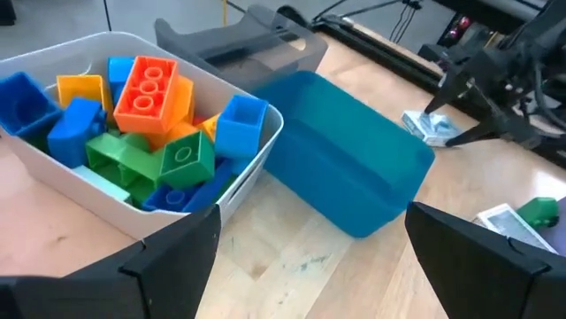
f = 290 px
Not the pixel distance, the real one: how far is the green block at x=539, y=211 from the spot at pixel x=127, y=23?
A) 492.3 centimeters
B) 254.6 centimeters
C) 131.7 centimeters
D) 68.1 centimeters
Answer:
B
closest to cam between the spot at pixel x=311, y=192 and the green block at x=539, y=211?
A) the green block at x=539, y=211
B) the spot at pixel x=311, y=192
Answer:
B
Nearer to camera: the spot at pixel x=516, y=237, or the spot at pixel x=54, y=227?
A) the spot at pixel x=54, y=227
B) the spot at pixel x=516, y=237
Answer:
A
Find the difference in distance from the camera, the spot at pixel x=411, y=89 versus the spot at pixel x=457, y=276.
A) 49.2 centimeters
B) 140.3 centimeters
C) 98.9 centimeters
D) 69.7 centimeters
Answer:
A
